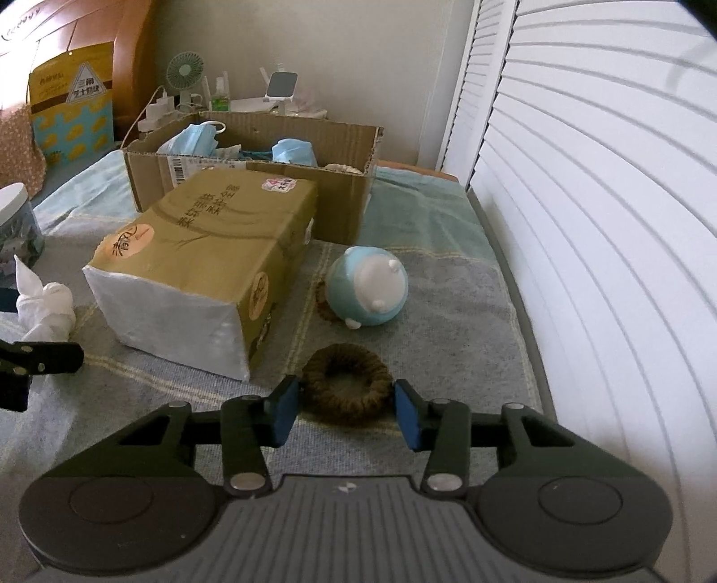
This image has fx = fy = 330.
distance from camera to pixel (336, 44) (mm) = 704
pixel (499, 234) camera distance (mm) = 328
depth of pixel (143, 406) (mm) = 146
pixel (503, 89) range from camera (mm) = 332
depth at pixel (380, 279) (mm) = 178
